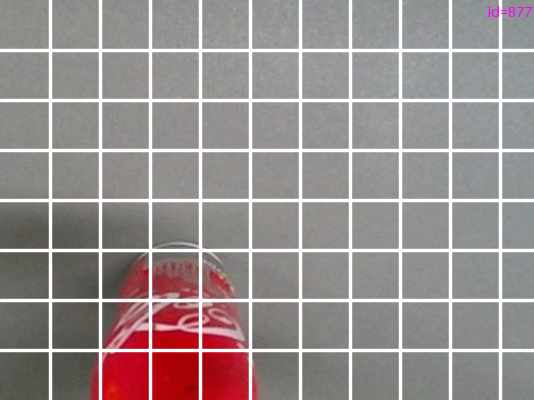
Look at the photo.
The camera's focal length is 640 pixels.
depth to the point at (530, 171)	30 cm
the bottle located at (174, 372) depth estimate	15 cm
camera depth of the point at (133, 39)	27 cm
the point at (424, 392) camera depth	31 cm
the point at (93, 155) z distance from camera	27 cm
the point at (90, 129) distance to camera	27 cm
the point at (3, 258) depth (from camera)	27 cm
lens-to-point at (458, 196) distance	30 cm
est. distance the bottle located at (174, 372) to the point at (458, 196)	19 cm
